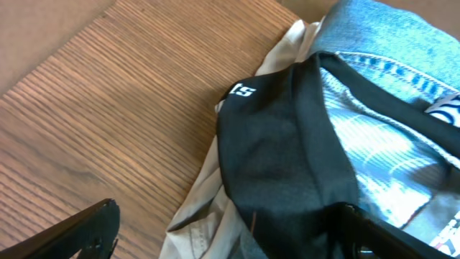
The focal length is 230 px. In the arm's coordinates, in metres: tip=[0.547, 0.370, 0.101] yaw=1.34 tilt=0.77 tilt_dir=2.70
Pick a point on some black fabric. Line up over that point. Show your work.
Black fabric: pixel (286, 169)
Spot straight below the gripper: (209, 208)
Offset right in the image ≈ 0.025 m
Offset up in the image ≈ 0.017 m
Image right, in the arm's axes = (cos(yaw), sin(yaw)) = (cos(1.34), sin(1.34)) = (0.229, 0.973)
Image up, in the arm's axes = (-sin(yaw), cos(yaw)) = (-0.973, 0.229)
Move = offset right × image right + offset up × image up = 0.025 × (0.229, 0.973) + 0.017 × (-0.973, 0.229) = (-0.011, 0.028) m
New position = tip + move = (0.547, 0.370) + (-0.011, 0.028) = (0.536, 0.398) m
Length of the move = √((-0.011)² + 0.028²) = 0.030 m
Lined up already (within 0.02 m)? 0.030 ≥ 0.02, so no
